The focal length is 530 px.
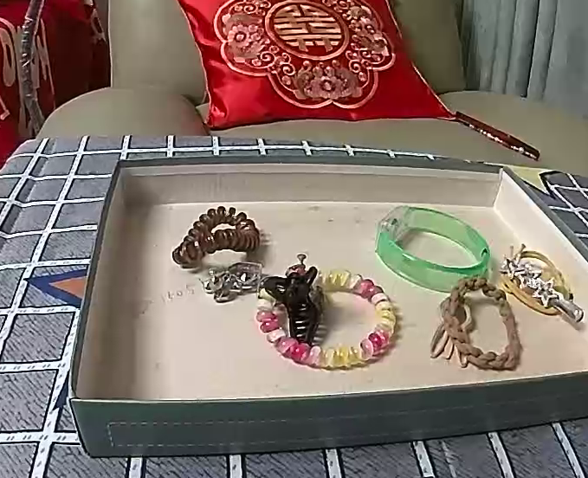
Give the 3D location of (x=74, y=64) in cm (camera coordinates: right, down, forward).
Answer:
(-51.6, -45.2, 120.2)

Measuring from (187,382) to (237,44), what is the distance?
0.75m

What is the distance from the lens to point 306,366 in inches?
9.48

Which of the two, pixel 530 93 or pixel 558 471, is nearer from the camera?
pixel 558 471

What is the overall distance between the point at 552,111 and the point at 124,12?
2.819ft

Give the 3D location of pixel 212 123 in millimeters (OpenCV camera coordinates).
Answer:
(-123, -185, 831)

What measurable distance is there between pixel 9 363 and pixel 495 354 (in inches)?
9.51

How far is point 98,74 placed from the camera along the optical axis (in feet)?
4.29

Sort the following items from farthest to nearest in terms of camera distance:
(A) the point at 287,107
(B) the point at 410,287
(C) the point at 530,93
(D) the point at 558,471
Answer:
(C) the point at 530,93, (A) the point at 287,107, (B) the point at 410,287, (D) the point at 558,471

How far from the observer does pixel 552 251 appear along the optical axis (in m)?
0.34

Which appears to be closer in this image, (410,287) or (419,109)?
(410,287)

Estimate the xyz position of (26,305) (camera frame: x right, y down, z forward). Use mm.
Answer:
(-145, 34, 264)

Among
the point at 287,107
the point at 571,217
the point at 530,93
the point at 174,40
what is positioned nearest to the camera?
the point at 571,217

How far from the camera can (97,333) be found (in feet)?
0.74

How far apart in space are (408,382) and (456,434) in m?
0.03

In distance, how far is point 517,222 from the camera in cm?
38.1

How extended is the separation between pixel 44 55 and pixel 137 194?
914 mm

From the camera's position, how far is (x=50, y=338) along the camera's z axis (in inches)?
9.58

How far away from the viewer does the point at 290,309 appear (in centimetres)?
25.7

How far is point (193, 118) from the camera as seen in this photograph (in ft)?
2.70

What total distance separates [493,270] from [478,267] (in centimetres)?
3.7

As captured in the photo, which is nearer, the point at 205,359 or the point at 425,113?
the point at 205,359

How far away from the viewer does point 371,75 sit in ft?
2.89
